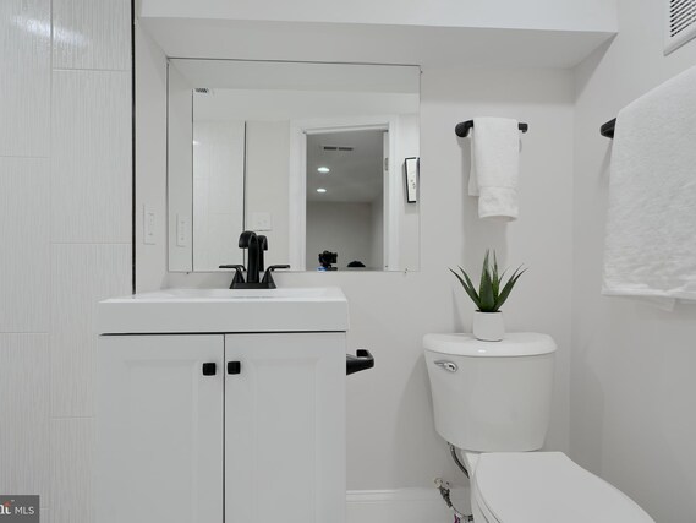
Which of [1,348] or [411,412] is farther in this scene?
[411,412]

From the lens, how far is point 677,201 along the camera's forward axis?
2.81 ft

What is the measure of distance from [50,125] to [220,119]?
20.6 inches

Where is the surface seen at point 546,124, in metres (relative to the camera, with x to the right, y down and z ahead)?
(0.76, -0.53, 1.43)

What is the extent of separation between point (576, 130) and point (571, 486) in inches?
47.6

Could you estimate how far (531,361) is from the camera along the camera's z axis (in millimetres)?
1137

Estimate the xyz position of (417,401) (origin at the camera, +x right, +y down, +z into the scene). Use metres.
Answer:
(0.26, 0.53, 1.39)

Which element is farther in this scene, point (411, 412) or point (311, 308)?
point (411, 412)

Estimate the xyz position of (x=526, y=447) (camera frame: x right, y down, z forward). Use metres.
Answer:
(0.55, 0.58, 1.15)

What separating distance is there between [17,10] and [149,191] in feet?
2.00

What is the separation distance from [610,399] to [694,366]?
0.35m

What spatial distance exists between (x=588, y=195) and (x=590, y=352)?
558 millimetres

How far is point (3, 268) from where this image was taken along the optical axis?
108cm

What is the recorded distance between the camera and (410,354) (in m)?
1.40

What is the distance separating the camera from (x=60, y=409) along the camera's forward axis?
1093 millimetres

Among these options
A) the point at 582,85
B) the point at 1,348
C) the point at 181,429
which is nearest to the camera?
the point at 181,429

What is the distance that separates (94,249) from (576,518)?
1384 mm

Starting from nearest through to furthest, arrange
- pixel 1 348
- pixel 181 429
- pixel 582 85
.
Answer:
pixel 181 429, pixel 1 348, pixel 582 85

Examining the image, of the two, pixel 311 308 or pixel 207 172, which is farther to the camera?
pixel 207 172

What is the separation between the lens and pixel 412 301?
140cm

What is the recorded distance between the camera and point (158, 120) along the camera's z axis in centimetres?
128

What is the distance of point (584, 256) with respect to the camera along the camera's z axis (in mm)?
1351

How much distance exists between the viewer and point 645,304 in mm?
1076
